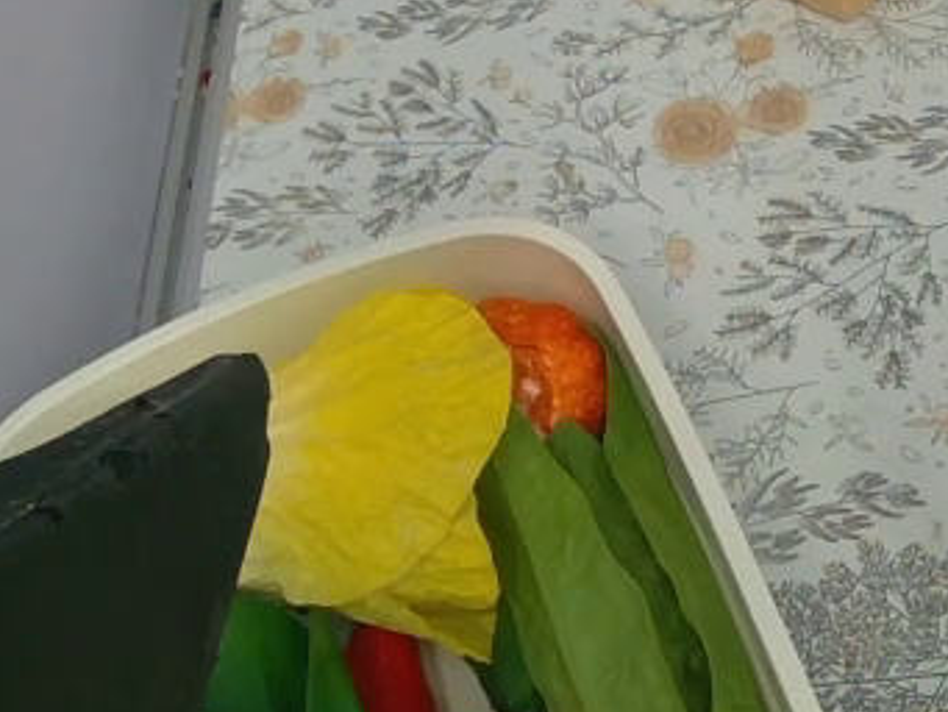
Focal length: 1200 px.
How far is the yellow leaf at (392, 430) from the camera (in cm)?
42.7
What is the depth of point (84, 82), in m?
0.592
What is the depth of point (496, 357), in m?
0.420
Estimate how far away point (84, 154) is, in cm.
58.4
